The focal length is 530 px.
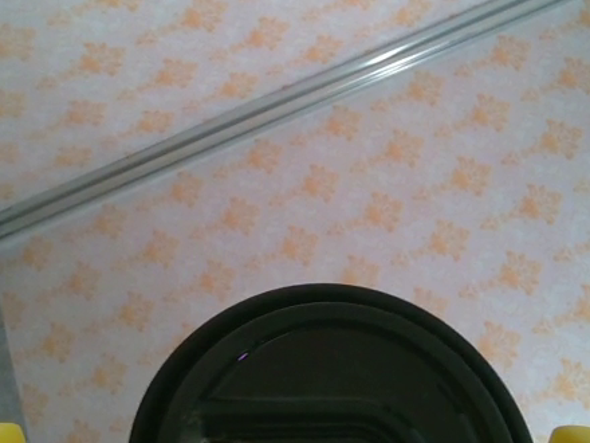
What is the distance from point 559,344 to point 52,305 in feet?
2.237

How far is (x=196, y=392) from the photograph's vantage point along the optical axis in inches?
4.05

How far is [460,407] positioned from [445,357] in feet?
0.033

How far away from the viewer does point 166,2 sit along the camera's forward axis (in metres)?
0.548

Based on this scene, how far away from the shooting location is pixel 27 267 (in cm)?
77.4

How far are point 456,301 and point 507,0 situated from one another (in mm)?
416

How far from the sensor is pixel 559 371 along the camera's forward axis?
2.044ft

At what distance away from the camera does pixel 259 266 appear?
0.719 meters

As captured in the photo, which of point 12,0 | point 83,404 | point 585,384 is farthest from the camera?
point 83,404

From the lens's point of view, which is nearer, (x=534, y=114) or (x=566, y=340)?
(x=566, y=340)

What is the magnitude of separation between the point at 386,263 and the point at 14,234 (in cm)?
55.4

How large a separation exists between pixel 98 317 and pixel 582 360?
0.631m

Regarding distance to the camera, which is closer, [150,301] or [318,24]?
[318,24]

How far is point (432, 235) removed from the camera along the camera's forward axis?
694 mm

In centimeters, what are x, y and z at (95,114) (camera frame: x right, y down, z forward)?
(-25.1, -13.4, 66.4)

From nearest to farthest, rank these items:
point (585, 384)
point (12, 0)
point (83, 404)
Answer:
1. point (12, 0)
2. point (585, 384)
3. point (83, 404)

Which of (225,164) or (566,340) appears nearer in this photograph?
(566,340)

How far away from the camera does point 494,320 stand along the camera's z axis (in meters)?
0.652

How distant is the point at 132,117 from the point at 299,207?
0.830ft

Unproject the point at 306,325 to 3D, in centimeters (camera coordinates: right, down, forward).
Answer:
(0.2, 2.2, 11.0)

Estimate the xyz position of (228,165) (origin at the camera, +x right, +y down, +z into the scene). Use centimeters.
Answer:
(-9.7, -8.0, 77.0)

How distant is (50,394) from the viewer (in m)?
0.711

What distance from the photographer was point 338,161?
0.744 meters
